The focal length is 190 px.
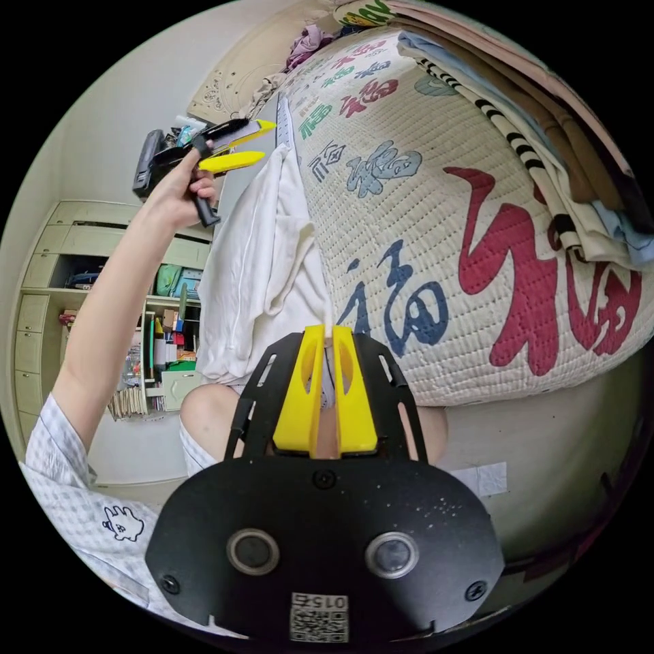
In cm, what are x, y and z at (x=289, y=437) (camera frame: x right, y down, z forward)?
(-1.4, 3.6, 6.1)

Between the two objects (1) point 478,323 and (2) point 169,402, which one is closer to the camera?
(1) point 478,323

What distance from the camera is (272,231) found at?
238mm

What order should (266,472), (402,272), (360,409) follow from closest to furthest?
(266,472)
(360,409)
(402,272)

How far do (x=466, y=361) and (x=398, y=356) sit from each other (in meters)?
0.048

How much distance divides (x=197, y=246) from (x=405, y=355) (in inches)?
104.67

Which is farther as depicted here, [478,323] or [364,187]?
[364,187]

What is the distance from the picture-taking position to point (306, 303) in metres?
0.201

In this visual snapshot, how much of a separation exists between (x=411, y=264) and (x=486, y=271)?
0.052m

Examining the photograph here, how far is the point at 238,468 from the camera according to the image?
0.149ft

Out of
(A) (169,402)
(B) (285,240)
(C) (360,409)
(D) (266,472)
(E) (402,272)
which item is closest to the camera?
(D) (266,472)

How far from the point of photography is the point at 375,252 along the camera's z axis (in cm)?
14.9

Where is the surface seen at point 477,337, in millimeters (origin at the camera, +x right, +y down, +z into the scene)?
(92, 2, 99)

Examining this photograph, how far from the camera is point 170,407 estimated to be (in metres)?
1.376

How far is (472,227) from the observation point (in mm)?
93

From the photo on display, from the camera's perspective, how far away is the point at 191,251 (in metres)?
1.824

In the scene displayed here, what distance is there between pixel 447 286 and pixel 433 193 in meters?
0.074

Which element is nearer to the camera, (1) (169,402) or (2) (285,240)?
(2) (285,240)

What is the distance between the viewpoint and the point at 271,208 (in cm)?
24.6

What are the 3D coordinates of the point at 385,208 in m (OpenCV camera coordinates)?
(0.047, -0.108, 0.141)

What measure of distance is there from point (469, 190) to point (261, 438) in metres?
0.186

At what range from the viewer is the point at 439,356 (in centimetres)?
11.7
